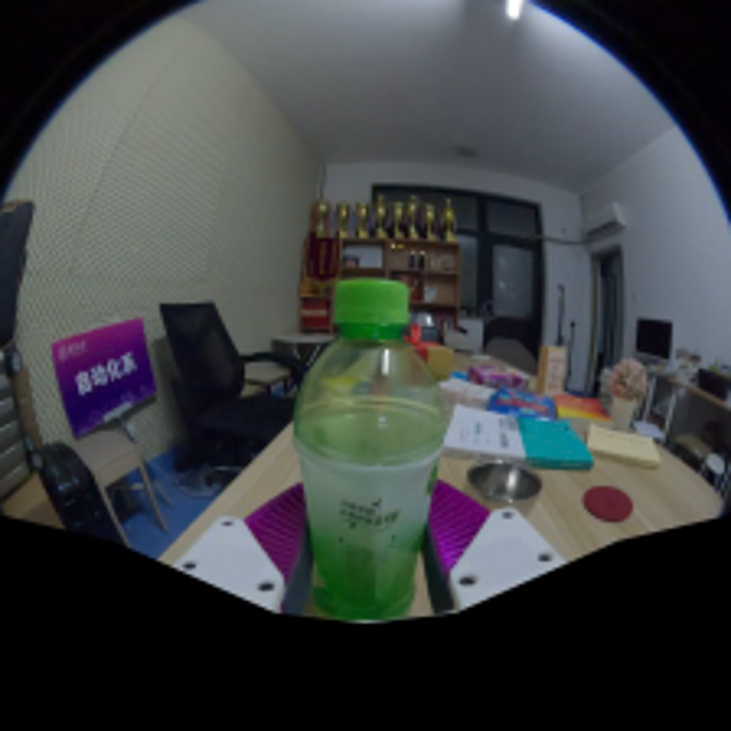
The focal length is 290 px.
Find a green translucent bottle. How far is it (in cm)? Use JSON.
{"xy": [370, 416], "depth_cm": 8.0}
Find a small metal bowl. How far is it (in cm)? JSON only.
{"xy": [500, 484], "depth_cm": 25.3}
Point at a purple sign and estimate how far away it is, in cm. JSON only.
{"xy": [125, 370], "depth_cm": 96.5}
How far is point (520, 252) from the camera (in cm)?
303.3
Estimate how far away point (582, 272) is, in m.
2.953
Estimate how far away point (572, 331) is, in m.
3.087
